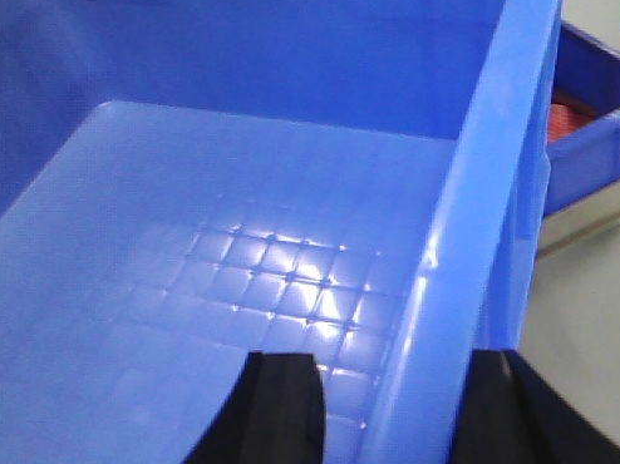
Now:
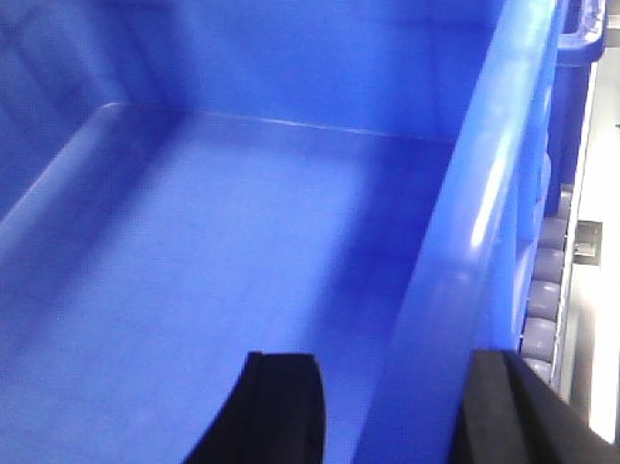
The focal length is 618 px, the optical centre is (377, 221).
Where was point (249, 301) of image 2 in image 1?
[249, 305]
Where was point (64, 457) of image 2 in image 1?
[64, 460]
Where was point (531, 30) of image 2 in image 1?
moved
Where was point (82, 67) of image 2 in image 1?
[83, 69]
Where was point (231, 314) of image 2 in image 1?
[232, 318]
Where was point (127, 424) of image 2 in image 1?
[127, 428]
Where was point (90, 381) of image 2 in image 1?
[91, 385]
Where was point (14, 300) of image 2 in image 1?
[15, 303]
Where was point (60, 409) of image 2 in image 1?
[61, 413]
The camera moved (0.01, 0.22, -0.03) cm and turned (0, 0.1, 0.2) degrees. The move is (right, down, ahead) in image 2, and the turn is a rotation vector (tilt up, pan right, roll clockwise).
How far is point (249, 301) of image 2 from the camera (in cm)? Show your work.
Match in image 1: (249, 305)
Lens distortion: small
With the camera's turn undone = (249, 305) rotated by (0, -0.1, -0.2) degrees = (248, 305)
Shift in y = 305 - 301 = 4 px, too small to triangulate
Depth by eye: about 30.8 cm
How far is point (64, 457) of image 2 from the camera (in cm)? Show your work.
Match in image 1: (64, 460)
Lens distortion: small
With the camera's turn undone = (64, 460) rotated by (0, -0.1, -0.2) degrees = (63, 461)
Shift in y = 461 - 457 = 4 px, too small to triangulate
Depth by eye: about 28.9 cm
